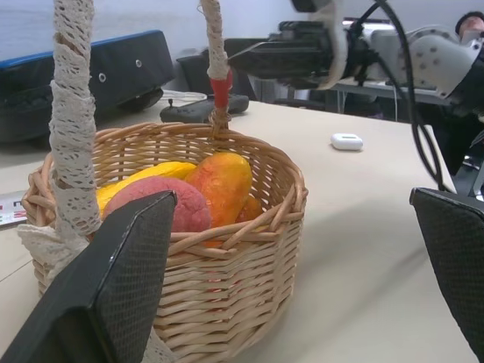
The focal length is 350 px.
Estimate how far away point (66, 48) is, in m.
0.14
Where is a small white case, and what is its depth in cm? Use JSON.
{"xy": [344, 141], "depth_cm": 60.7}
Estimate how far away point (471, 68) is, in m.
0.32
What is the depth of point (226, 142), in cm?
34.0
